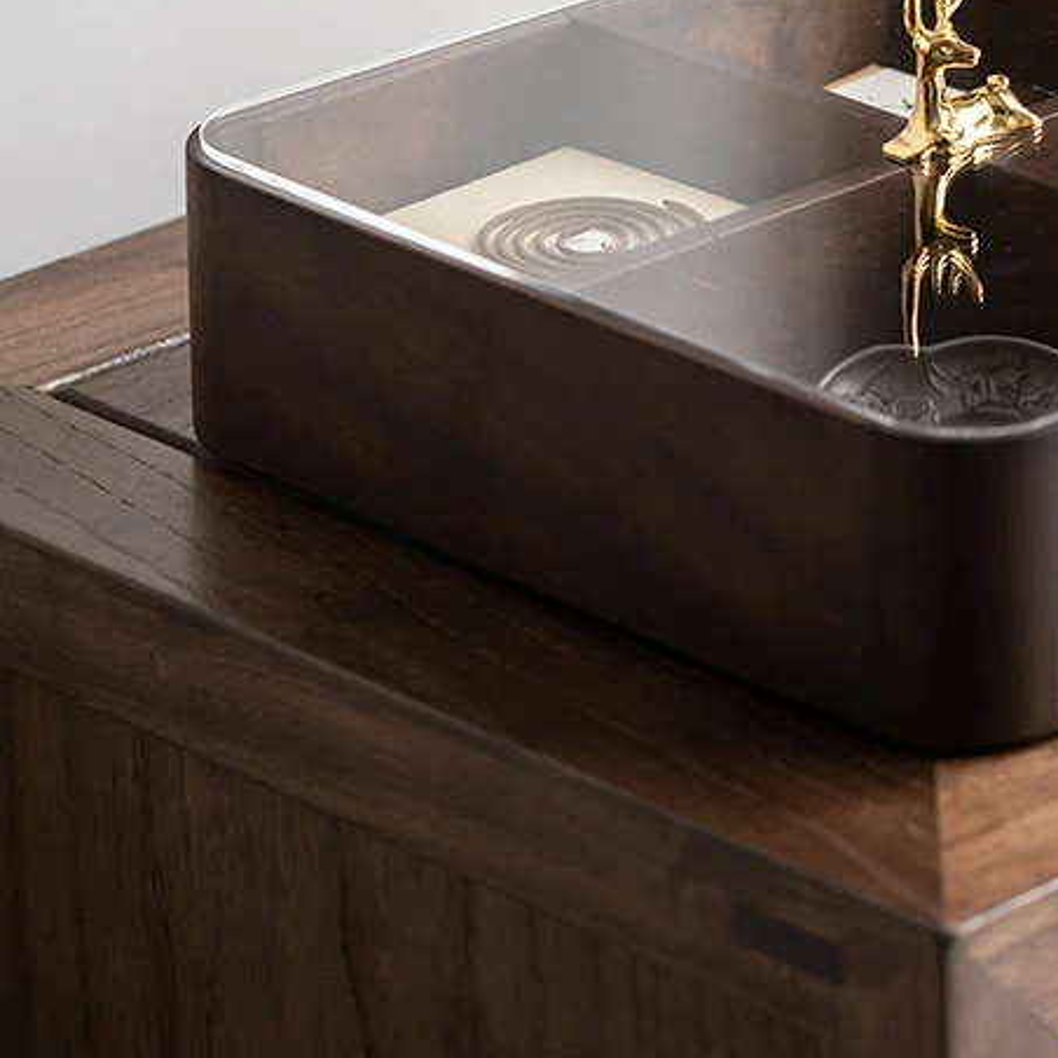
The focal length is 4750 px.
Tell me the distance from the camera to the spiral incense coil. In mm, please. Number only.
1078
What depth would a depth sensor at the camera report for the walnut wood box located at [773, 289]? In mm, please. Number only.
1047
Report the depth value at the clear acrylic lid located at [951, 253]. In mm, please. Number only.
1071
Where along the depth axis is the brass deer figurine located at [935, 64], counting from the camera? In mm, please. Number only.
1126
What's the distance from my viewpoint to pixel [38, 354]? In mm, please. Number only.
1171
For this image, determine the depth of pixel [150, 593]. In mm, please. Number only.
1053
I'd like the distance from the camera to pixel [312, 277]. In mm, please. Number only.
1067
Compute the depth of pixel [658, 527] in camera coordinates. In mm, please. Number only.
1017
